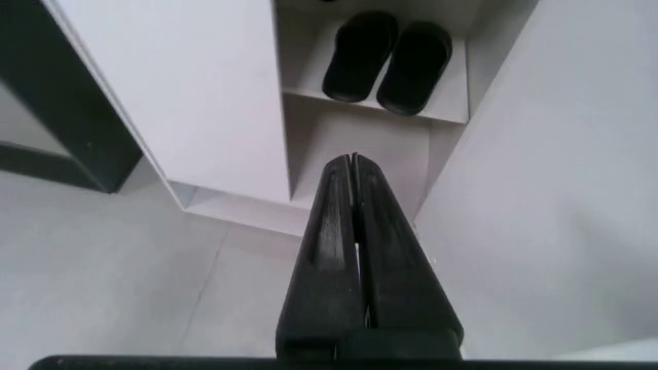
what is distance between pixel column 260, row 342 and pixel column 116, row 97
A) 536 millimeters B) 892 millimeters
A)

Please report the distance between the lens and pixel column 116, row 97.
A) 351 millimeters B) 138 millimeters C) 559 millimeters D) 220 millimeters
C)

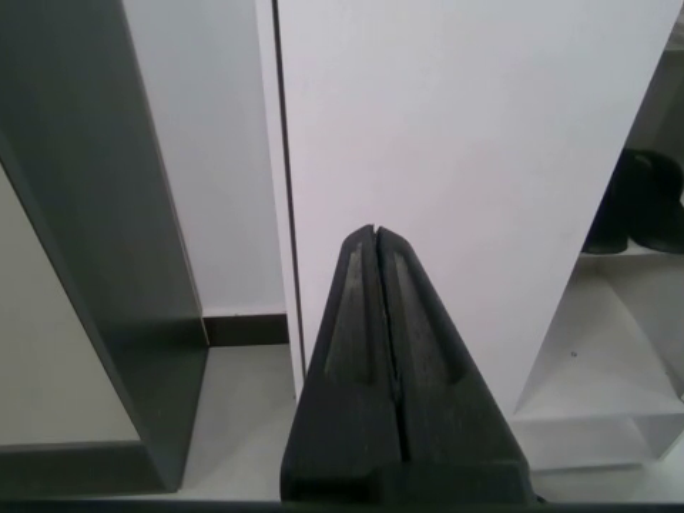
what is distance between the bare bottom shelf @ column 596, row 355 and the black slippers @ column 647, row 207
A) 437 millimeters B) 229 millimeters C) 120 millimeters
B)

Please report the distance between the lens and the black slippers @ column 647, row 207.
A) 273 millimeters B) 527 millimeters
B)

